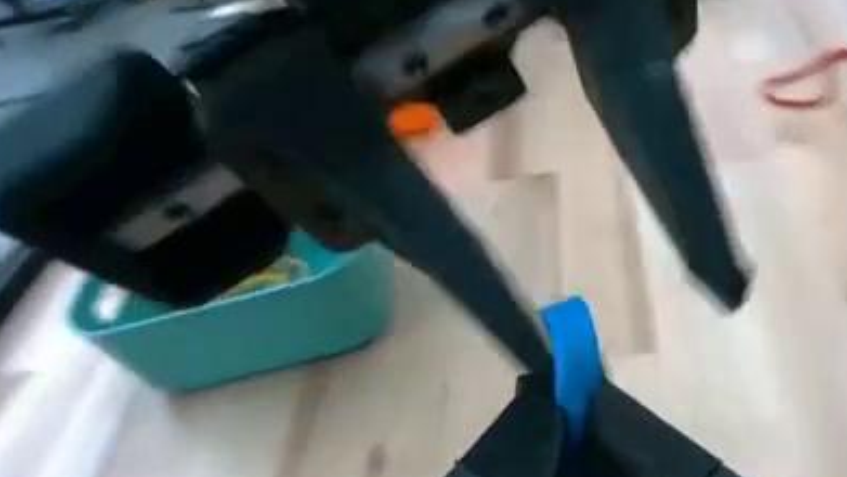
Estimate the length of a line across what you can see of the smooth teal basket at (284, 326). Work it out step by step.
Actual span ≈ 14.0 cm
Edge pixels: (95, 343), (392, 281)
Span in the image = √((392 - 95)² + (343 - 281)²) = 303 px
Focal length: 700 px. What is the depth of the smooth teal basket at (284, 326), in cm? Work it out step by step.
Depth = focal length · actual span / span in the image = 700 · 14.0 / 303 = 32.3 cm
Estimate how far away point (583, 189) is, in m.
0.418
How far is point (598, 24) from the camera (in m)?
0.123
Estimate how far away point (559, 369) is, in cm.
10.2
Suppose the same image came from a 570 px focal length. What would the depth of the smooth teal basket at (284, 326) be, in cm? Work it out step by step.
Depth = focal length · actual span / span in the image = 570 · 14.0 / 303 = 26.3 cm
